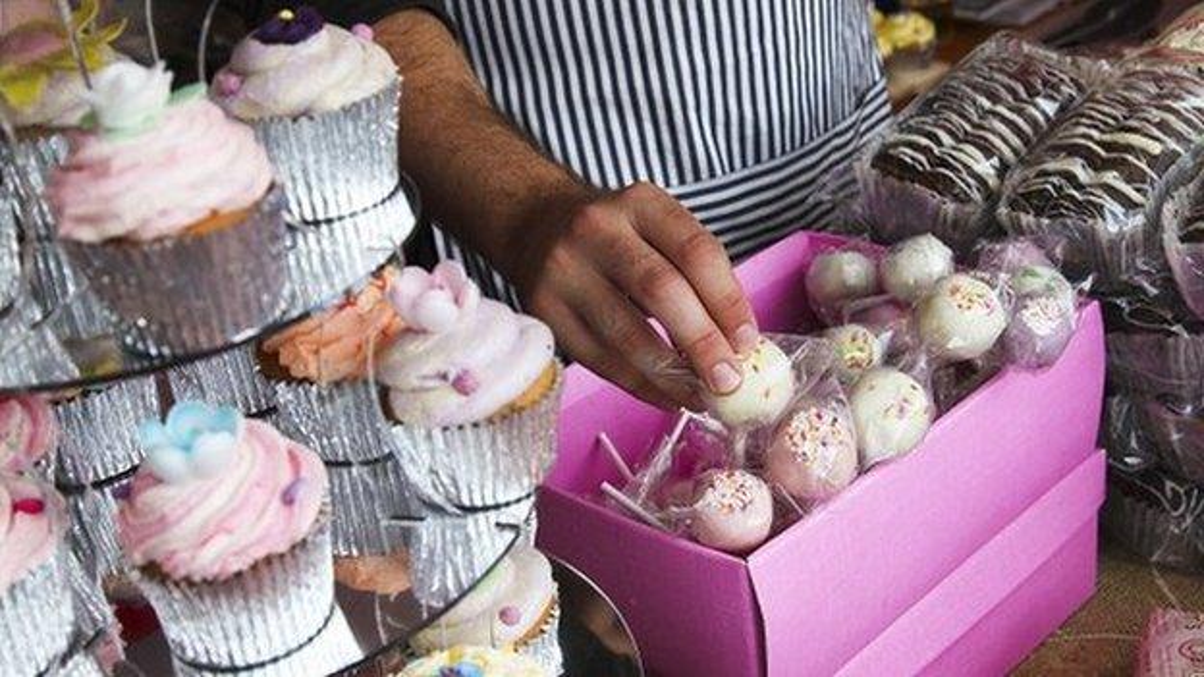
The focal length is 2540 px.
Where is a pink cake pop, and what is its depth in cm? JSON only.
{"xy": [732, 512], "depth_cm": 98.9}
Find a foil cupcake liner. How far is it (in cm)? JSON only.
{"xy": [193, 282], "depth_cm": 82.3}
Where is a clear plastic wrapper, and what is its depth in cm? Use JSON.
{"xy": [965, 141], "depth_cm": 124.7}
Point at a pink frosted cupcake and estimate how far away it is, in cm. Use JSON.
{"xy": [170, 215], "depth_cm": 81.7}
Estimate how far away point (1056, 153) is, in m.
1.210
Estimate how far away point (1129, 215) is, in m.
1.166
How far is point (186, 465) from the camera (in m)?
0.833
